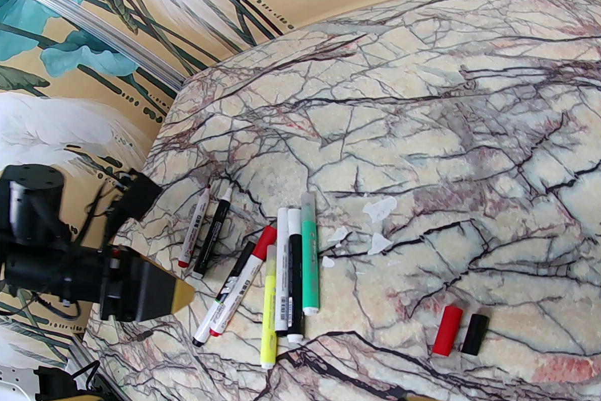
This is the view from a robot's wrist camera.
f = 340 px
(1) Straight-line from the fingertips, is the black cap seen at 475,335 further than 30 centimetres away?
Solution: No
(2) Hey, the gripper's getting a bit close to the red cap seen at 448,331 — which way should it scoot sideways to line up?
Solution: right
